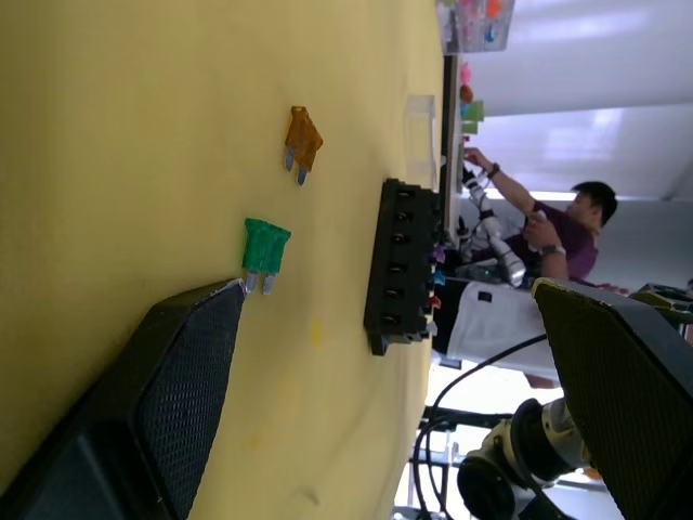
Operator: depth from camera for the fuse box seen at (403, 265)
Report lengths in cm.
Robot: 23.9
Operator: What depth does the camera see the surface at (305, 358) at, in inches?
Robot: 5.9
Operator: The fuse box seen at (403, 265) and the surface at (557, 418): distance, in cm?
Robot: 22.1
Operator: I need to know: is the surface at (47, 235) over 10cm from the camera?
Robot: no
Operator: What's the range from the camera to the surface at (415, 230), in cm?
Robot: 24.7
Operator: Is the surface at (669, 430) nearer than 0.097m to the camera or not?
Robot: yes
